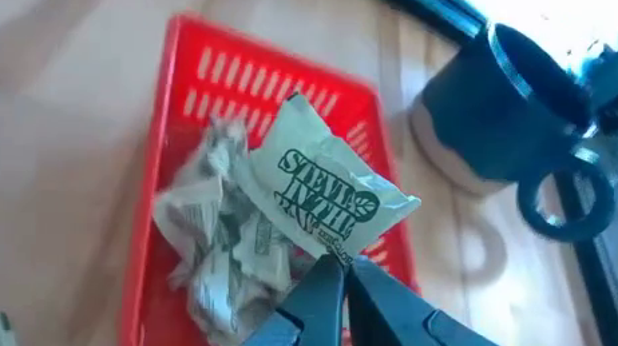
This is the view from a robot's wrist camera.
**Question:** If the camera rolled a full turn around its lens axis, which side of the image would the dark blue mug be on, left or right?
**Answer:** right

**Question:** Does the dark blue mug come after or before the image centre in a left-to-right scan?
**Answer:** after

